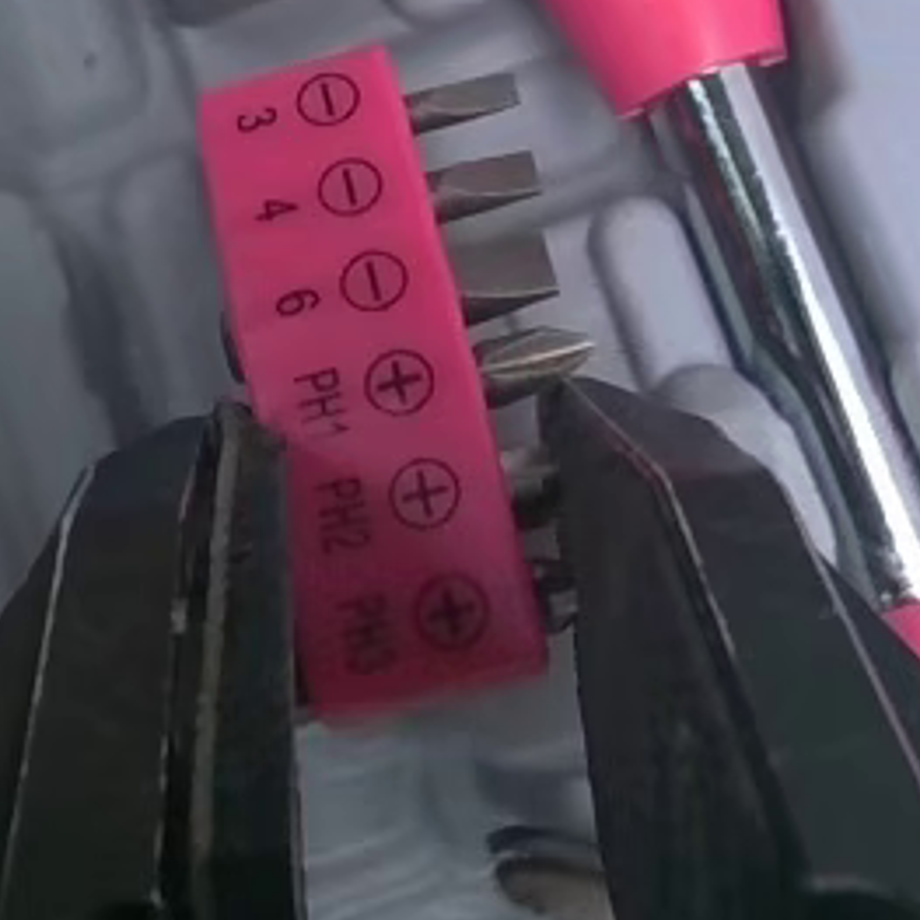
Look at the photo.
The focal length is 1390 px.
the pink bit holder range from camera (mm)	102
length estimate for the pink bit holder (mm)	48
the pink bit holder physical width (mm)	16
